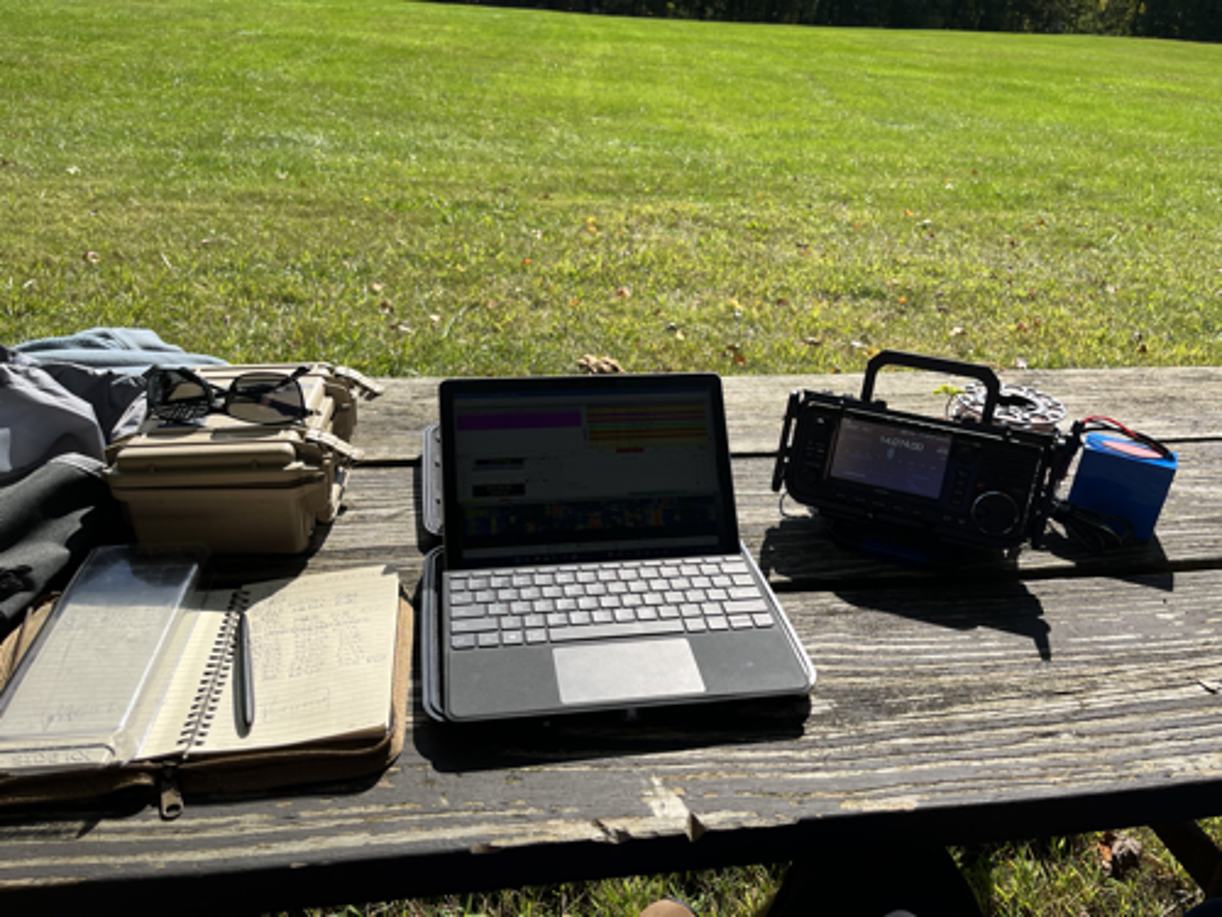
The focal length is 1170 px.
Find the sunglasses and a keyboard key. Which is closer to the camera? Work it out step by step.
Sunglasses: pixel (230, 399), depth ≈ 96.2 cm
Keyboard key: pixel (617, 632), depth ≈ 84.9 cm
Compare the depths: 84.9 < 96.2
Closer to the camera: keyboard key
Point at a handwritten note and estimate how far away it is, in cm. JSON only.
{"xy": [296, 666], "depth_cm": 80.6}
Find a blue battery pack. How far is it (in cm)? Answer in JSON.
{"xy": [1123, 480], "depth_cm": 102.9}
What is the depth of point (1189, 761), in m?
0.779
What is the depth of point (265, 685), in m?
0.789
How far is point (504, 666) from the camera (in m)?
0.813
